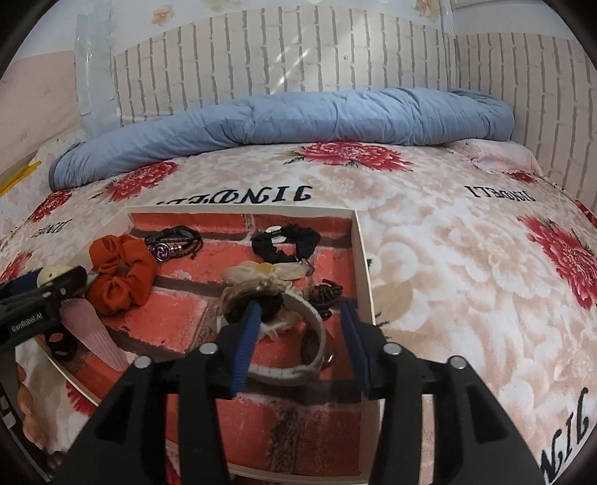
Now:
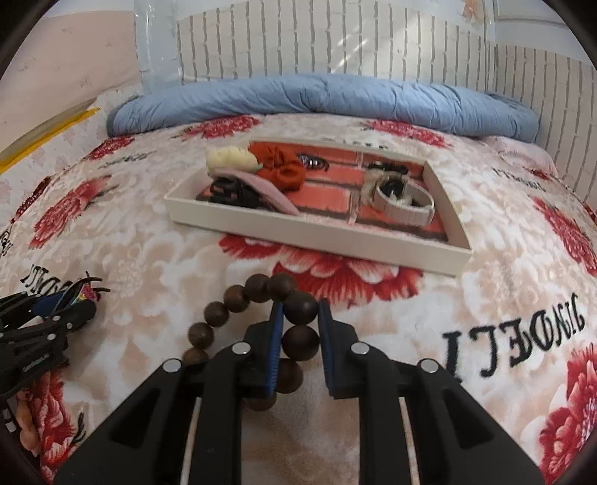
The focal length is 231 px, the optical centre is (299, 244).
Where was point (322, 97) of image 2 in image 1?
[246, 126]
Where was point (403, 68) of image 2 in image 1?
[352, 77]
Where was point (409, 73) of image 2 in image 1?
[359, 82]
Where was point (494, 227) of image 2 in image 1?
[469, 328]
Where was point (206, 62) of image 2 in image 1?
[142, 100]
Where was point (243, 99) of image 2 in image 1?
[163, 141]
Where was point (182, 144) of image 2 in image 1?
[89, 213]
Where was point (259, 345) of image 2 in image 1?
on the gripper
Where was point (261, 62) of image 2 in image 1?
[195, 93]
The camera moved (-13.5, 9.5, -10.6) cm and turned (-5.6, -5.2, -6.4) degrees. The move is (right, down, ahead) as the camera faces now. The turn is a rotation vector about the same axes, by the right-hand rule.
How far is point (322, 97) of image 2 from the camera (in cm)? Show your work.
Match in image 1: (246, 126)
Lens distortion: too large to triangulate
Depth ≈ 67.0 cm
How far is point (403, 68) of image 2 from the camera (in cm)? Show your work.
Match in image 1: (352, 77)
Lens distortion: too large to triangulate
Depth ≈ 84.9 cm
